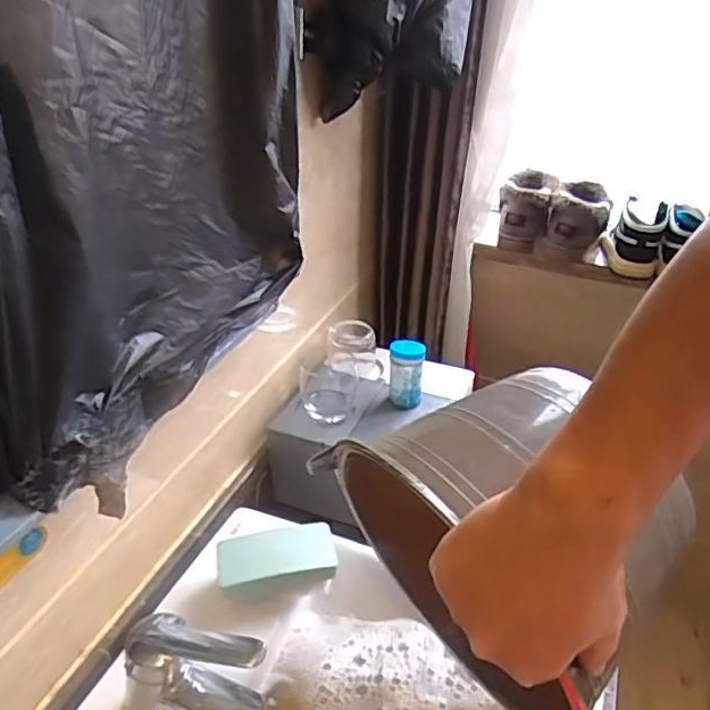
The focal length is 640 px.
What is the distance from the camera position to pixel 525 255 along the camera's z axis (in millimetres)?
1154

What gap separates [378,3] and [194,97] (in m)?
0.287

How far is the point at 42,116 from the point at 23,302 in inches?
4.79

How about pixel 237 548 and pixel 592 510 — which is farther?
pixel 237 548

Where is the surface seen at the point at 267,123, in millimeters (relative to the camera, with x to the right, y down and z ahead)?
(-84, -231, 654)

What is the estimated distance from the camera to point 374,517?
1.863 feet

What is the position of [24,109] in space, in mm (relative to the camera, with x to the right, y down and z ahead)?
(-203, -152, 420)

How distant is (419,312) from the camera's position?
3.642 feet

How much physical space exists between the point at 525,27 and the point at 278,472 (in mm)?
745

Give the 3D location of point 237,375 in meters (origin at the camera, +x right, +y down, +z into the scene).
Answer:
(-0.164, 0.030, 0.931)

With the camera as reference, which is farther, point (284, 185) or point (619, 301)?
point (619, 301)

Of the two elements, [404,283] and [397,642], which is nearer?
[397,642]

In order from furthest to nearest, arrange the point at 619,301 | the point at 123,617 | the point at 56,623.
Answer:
the point at 619,301 → the point at 123,617 → the point at 56,623

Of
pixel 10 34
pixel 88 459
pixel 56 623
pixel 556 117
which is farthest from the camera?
pixel 556 117

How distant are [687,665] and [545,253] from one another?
991mm

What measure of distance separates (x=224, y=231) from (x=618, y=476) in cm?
48.6

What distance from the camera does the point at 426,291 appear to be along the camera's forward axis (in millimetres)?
1088

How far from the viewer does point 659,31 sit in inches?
34.59

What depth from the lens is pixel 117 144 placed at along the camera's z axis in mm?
516

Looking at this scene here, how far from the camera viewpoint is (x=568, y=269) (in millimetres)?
1126

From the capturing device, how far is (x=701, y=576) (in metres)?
1.377

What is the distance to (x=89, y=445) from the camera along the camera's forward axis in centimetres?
53.3

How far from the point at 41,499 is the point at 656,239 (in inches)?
37.88
